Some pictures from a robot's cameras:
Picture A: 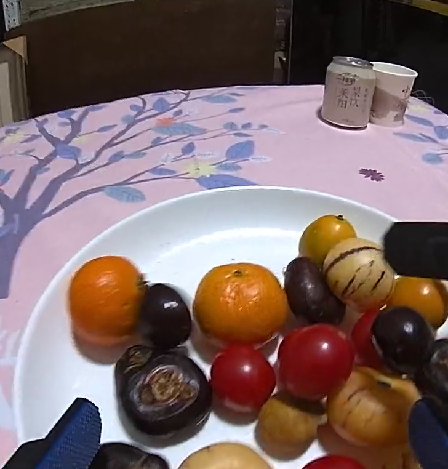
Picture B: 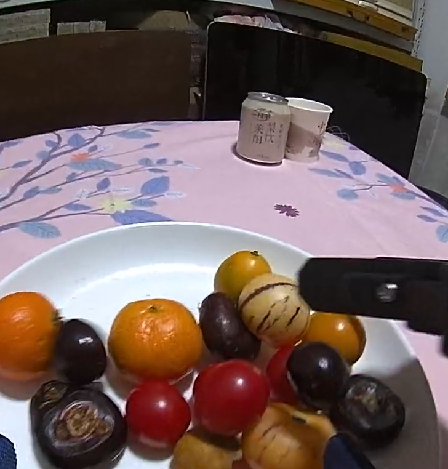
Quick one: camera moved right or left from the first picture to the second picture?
right
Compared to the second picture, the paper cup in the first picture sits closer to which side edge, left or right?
right
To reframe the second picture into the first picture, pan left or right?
left
